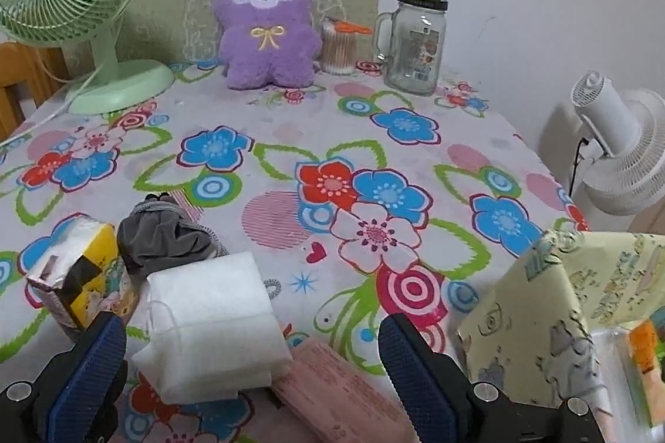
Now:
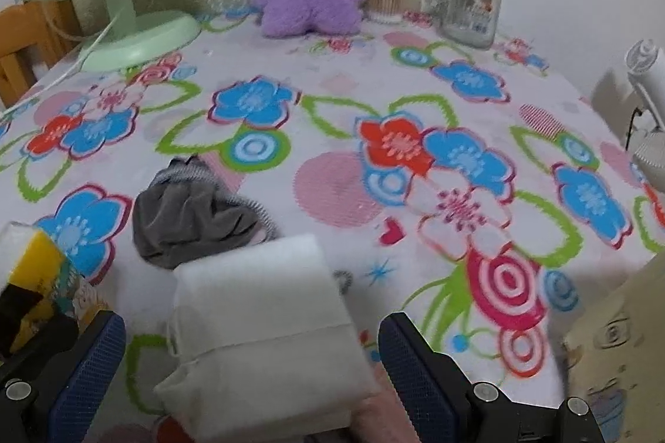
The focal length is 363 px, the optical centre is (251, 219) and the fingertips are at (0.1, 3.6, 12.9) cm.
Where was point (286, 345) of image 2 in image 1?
[226, 328]
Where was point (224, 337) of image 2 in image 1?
[183, 323]
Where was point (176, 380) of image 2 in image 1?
[148, 354]
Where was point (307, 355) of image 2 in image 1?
[240, 335]
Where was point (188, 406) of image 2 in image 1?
[155, 374]
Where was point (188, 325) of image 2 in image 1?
[157, 314]
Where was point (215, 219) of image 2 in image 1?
[178, 240]
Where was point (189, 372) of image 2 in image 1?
[157, 348]
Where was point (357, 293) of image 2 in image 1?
[283, 297]
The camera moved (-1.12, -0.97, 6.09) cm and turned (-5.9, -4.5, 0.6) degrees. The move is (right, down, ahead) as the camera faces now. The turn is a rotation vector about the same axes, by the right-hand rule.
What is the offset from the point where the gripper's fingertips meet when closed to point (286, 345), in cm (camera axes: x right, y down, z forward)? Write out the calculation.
Same point in image 1: (226, 328)
Lens distortion: small
Without the rotation = (226, 328) rotated by (5.9, 4.5, -0.6) degrees = (256, 288)
Shift in y = 288 - 345 = -57 px
Pixels from centre = 288 - 219 = 69 px
Depth = (focal length * move down - pixels from centre * move ahead) / shift = (363 * (-0.97) - 69 * 6.09) / (-57) = (-352.11 - 420.21) / (-57) = -772.32 / (-57) = 13.5 cm
Right of the camera ≈ 1.4 cm
Down from the camera ≈ 4.9 cm
Offset = (right, down, depth) - fingertips = (1.4, 4.9, 13.5) - (0.1, 3.6, 12.9) = (1.3, 1.3, 0.6) cm
Between the fingers? maybe
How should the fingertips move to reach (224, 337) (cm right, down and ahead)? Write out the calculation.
Same point in image 1: (183, 323)
Lens distortion: small
Without the rotation = (183, 323) rotated by (5.9, 4.5, -0.6) degrees = (214, 283)
Shift in y = 283 - 337 = -54 px
Pixels from centre = 283 - 219 = 64 px
Depth = (focal length * move down - pixels from centre * move ahead) / shift = (363 * (-0.97) - 64 * 6.09) / (-54) = (-352.11 - 389.76) / (-54) = -741.87 / (-54) = 13.7 cm
Right of the camera = (x - centre x) * depth / focal length = (224 - 251) * 13.7 / 363 = -1.0 cm
Down from the camera = (y - centre y) * depth / focal length = (337 - 219) * 13.7 / 363 = 4.5 cm
Offset = (right, down, depth) - fingertips = (-1.0, 4.5, 13.7) - (0.1, 3.6, 12.9) = (-1.1, 0.9, 0.8) cm
Between the fingers? maybe
